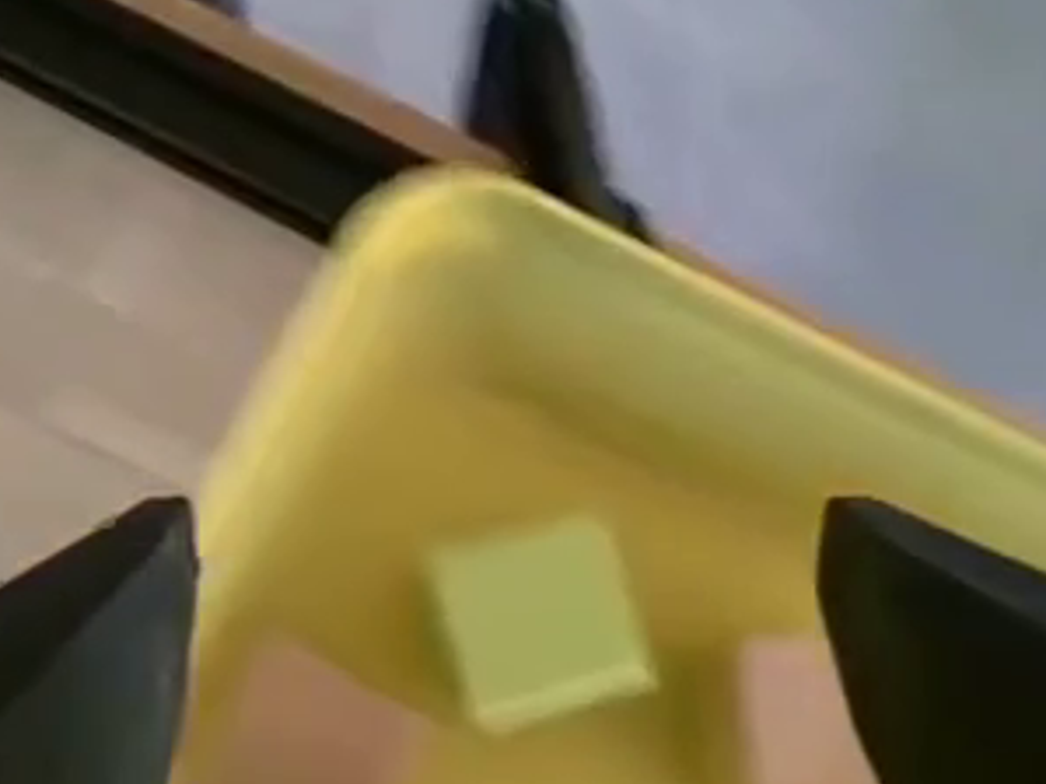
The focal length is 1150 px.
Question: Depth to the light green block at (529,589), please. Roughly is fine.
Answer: Around 184 mm.

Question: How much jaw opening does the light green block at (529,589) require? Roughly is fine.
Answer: It's about 30 mm across.

